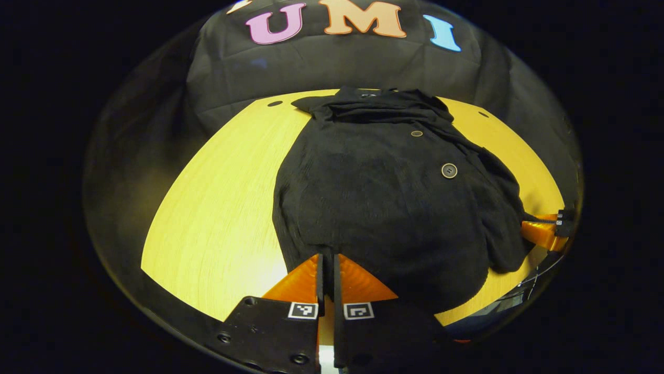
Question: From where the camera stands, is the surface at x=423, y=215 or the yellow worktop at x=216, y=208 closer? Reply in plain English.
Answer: Looking at the surface at x=423, y=215 and the yellow worktop at x=216, y=208, what sits nearer the lens is the surface at x=423, y=215.

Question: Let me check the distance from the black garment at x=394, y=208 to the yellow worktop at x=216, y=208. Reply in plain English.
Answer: The real-world distance between the black garment at x=394, y=208 and the yellow worktop at x=216, y=208 is approximately 218 mm.

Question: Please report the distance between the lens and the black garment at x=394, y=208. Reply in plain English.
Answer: The image puts the black garment at x=394, y=208 at a depth of 161 mm.

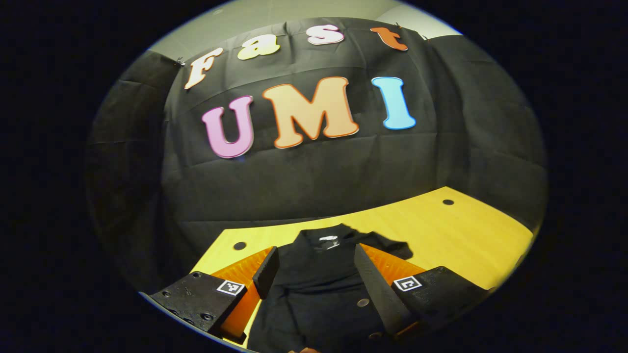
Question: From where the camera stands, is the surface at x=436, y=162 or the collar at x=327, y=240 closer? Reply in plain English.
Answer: Looking at the surface at x=436, y=162 and the collar at x=327, y=240, what sits nearer the lens is the collar at x=327, y=240.

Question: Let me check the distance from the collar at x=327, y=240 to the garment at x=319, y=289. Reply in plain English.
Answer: The real-world distance between the collar at x=327, y=240 and the garment at x=319, y=289 is approximately 189 mm.

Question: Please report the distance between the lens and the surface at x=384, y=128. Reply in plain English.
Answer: The image puts the surface at x=384, y=128 at a depth of 549 mm.

